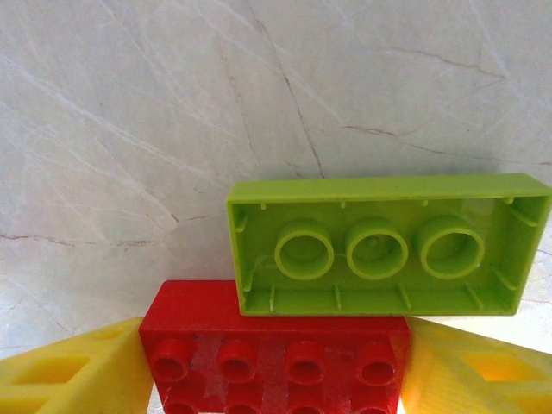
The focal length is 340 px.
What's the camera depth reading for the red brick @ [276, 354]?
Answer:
8.0 centimetres
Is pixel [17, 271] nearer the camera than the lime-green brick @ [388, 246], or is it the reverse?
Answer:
the lime-green brick @ [388, 246]
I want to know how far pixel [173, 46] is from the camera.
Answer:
7.0 centimetres
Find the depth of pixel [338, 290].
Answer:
8.1 centimetres
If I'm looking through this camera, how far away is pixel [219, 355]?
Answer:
7.9 centimetres
